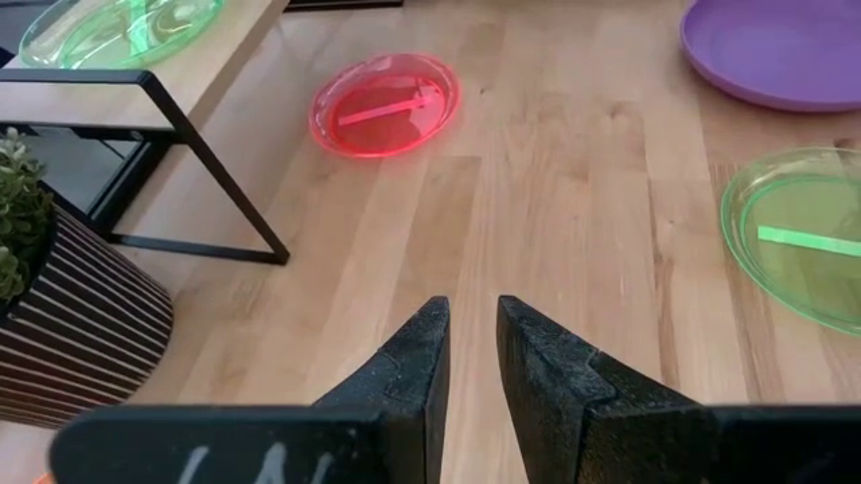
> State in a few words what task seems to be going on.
Robot gripper reaching over a table of plates
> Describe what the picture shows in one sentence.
A black gripper points over a light wooden surface with colourful plates, a black-framed stand and a plant in a dark striped pot.
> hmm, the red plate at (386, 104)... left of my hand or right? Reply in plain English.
Left for the red plate at (386, 104).
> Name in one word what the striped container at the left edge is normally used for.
Planting
